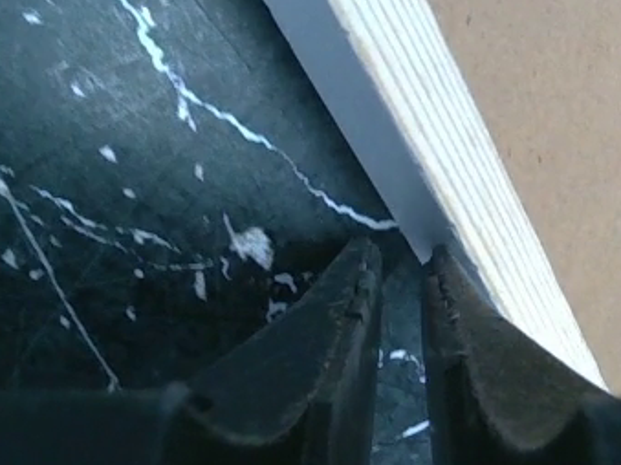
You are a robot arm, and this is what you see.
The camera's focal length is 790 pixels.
please estimate depth for pixel x=431, y=152
Give it in inches. A rough figure will do. -> 5 inches
please estimate depth for pixel x=561, y=19
Give it in inches. A rough figure will do. -> 6 inches
please estimate depth for pixel x=110, y=119
Give it in inches. A rough figure will do. -> 5 inches
please estimate depth for pixel x=539, y=57
Give it in inches. A rough figure will do. -> 6 inches
